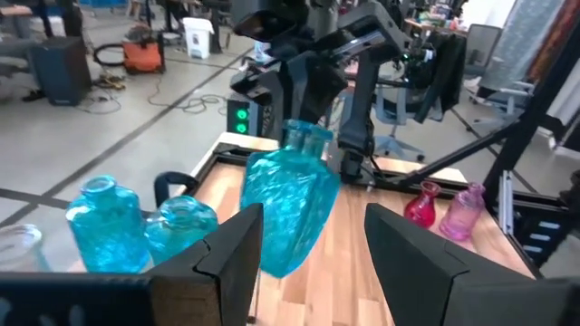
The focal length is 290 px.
In the approach direction, what's the distance between the fingertips and the teal-blue vase at (291,182)?
1) 109 millimeters
2) 223 millimeters

1

Operator question: is the blue vase at (103,213) on the right of the gripper?
1) No
2) Yes

1

how far left or right do the fingers have to go to be in line with the teal-blue vase at (291,182)

11 millimeters to the left

How far does the hand have to reach forward to get level with the blue vase at (103,213)?
1) 316 millimeters
2) 68 millimeters
3) 147 millimeters
4) 681 millimeters

3

